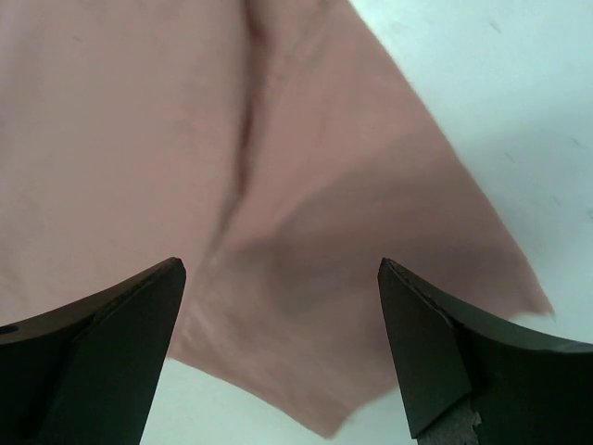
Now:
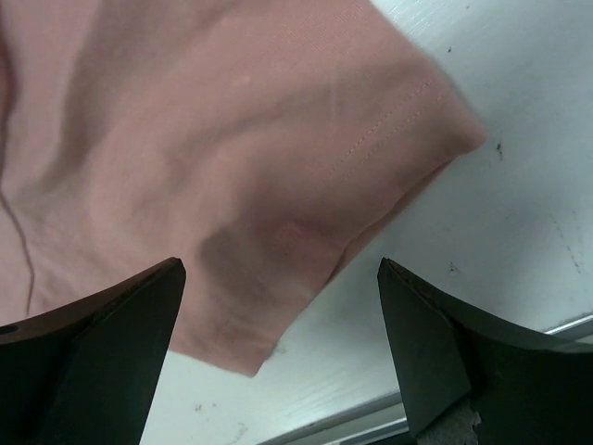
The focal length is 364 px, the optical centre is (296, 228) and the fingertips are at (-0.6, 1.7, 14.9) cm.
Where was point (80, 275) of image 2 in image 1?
[218, 330]
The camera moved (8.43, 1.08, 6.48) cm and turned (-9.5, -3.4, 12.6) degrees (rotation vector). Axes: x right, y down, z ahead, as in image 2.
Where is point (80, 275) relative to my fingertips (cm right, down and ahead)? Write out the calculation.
In image 1: (218, 330)
Lens distortion: small
Without the rotation = (218, 330) rotated by (9.5, 3.4, -12.6) degrees = (259, 279)
Disparity in x = 259 - 80 = 179 px
Pixels from centre = 259 - 296 = -37 px
Depth = (focal length × move right - pixels from centre × move ahead) / disparity = (364 × 8.43 - (-37) × 6.48) / 179 = (3068.52 - (-239.76)) / 179 = 3308.28 / 179 = 18.5 cm
Right of the camera ≈ -11.1 cm
Down from the camera ≈ 2.5 cm
From the fingertips = (right, down, depth) - fingertips = (-11.1, 2.5, 18.5) - (-0.6, 1.7, 14.9) = (-10.5, 0.8, 3.6) cm
Between the fingers? no
